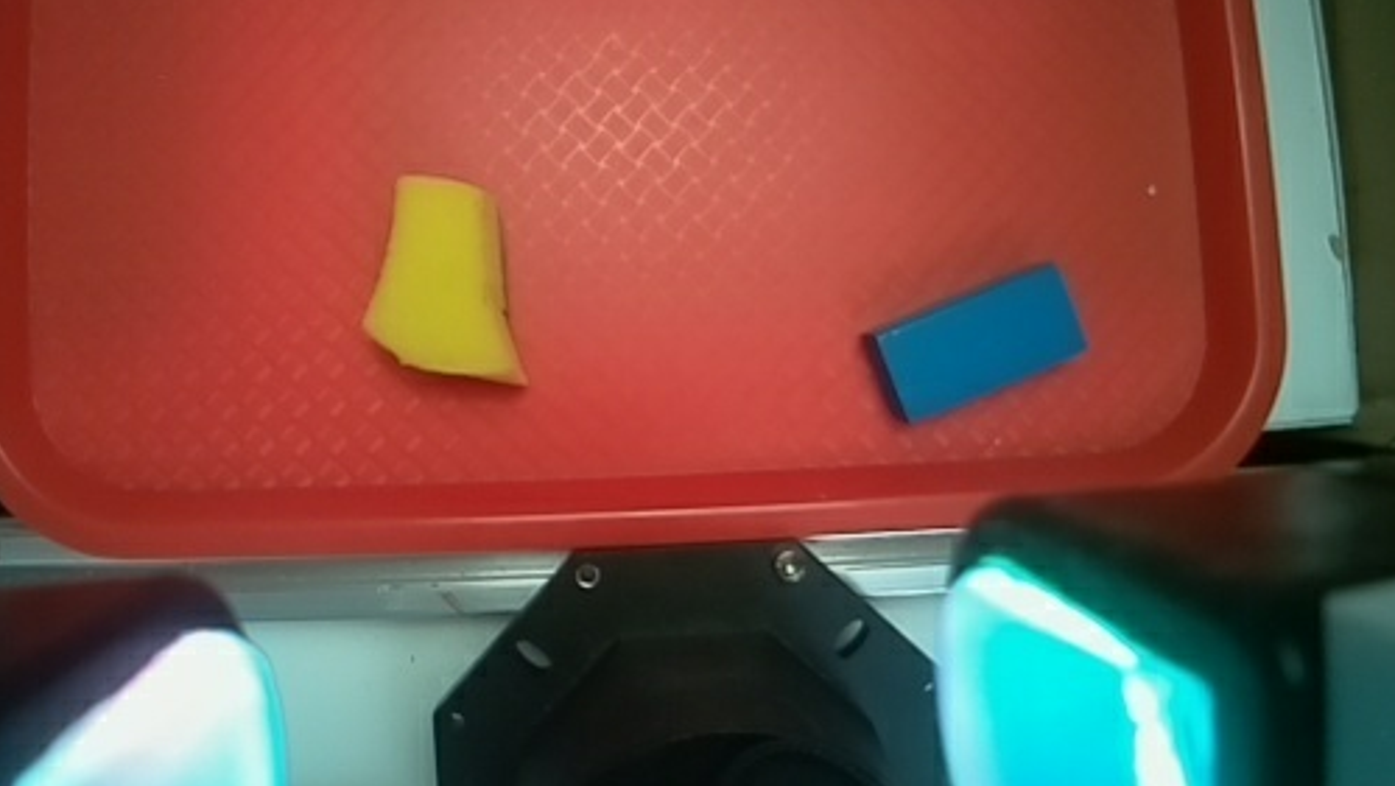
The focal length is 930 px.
**Question:** Suppose two copies of the yellow sponge slid sideways at the same speed in opposite directions. Which way, right or left, is the one that exits the photo first going?
A: left
B: right
**Answer:** A

**Question:** If an outpainting tool extended the scene outward past the blue block at pixel column 977, row 345, away from the yellow sponge, which border would grow, left or right?
A: right
B: left
**Answer:** A

